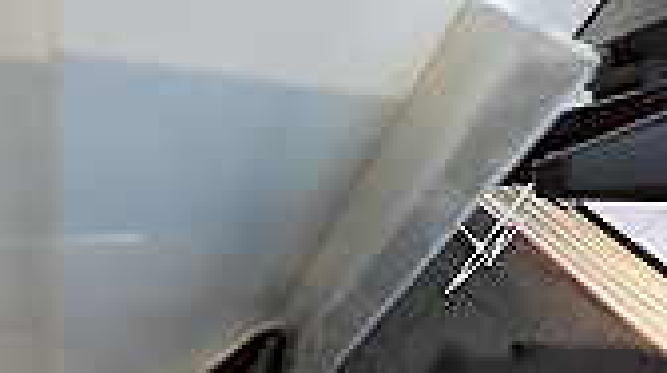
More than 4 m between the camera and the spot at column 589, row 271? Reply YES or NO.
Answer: NO.
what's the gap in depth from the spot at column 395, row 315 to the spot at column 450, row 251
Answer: 0.55 m.
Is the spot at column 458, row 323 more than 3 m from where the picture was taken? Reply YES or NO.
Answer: NO.
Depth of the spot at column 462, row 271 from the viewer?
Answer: 1.97 m.
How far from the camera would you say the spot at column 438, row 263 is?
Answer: 1.94 m.
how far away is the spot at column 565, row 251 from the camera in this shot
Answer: 2.64 m.
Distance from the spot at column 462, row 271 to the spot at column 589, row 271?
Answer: 1.27 m.
